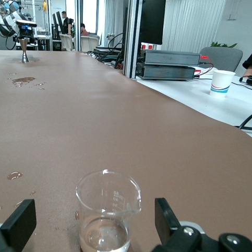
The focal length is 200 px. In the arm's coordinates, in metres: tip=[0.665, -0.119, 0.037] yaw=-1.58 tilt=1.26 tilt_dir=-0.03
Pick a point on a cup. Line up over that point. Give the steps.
Cup: pixel (108, 201)
Where the gripper would land: (94, 236)
Error right in the picture ≈ 0.014 m
Error up in the picture ≈ 0.046 m
Picture right, in the arm's axes = (cos(yaw), sin(yaw)) = (cos(-1.58), sin(-1.58)) = (-0.009, -1.000)
Picture up, in the arm's axes = (-sin(yaw), cos(yaw)) = (1.000, -0.009)
Move = error right × picture right + error up × picture up = 0.014 × (-0.009, -1.000) + 0.046 × (1.000, -0.009) = (0.046, -0.014) m
New position = tip + move = (0.665, -0.119) + (0.046, -0.014) = (0.711, -0.133) m
Distance to move = √(0.046² + (-0.014)²) = 0.048 m
Lined up to begin with (within 0.02 m)? 0.048 ≥ 0.02, so no
